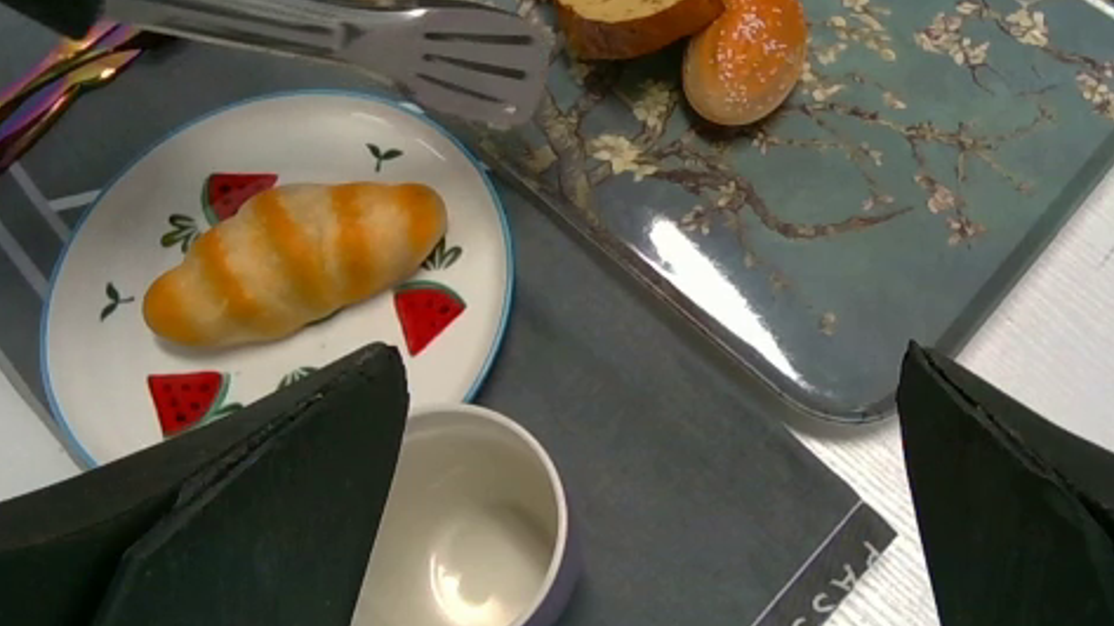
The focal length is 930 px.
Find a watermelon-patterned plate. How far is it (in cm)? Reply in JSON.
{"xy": [128, 391], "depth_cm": 39.8}
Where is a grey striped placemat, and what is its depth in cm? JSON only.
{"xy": [724, 544], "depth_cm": 37.6}
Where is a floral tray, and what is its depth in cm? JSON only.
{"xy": [990, 57], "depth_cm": 48.2}
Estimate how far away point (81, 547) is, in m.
0.068
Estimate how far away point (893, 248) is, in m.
0.437
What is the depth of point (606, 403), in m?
0.401
